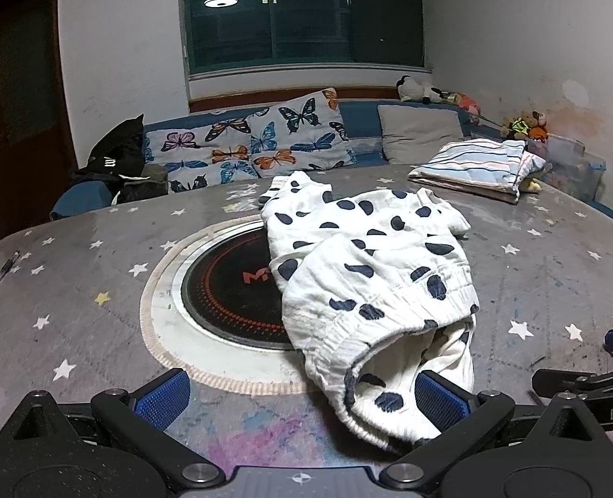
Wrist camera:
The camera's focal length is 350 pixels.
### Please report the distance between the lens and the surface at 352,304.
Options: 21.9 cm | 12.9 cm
21.9 cm

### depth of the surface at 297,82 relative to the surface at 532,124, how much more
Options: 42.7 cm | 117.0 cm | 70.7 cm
70.7 cm

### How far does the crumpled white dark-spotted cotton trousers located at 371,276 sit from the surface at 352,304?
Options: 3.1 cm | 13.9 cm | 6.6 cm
3.1 cm

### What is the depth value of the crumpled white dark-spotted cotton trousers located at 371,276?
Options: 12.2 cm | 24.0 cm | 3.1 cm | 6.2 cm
24.0 cm

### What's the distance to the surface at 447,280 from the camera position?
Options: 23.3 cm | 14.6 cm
23.3 cm

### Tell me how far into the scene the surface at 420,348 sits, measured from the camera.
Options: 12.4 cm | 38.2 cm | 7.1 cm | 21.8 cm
21.8 cm

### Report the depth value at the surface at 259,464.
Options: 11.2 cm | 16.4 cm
16.4 cm

